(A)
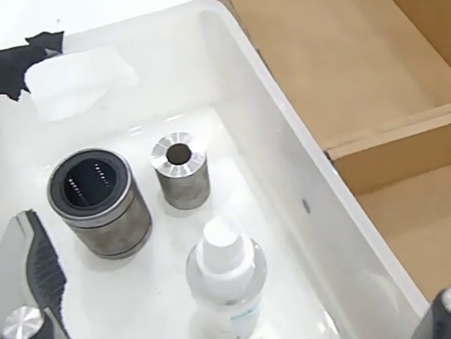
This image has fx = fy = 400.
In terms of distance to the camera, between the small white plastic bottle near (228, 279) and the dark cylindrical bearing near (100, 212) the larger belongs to the dark cylindrical bearing.
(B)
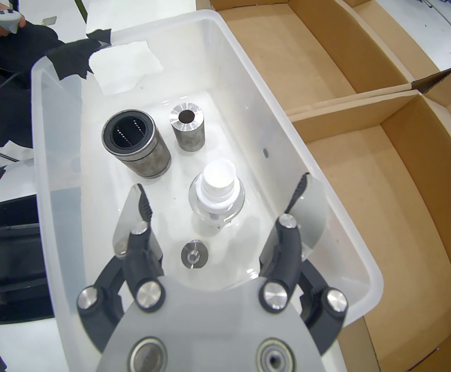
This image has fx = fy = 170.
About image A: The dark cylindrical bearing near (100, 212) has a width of 1.8 in.
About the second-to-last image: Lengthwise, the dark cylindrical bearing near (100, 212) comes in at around 3.1 in.
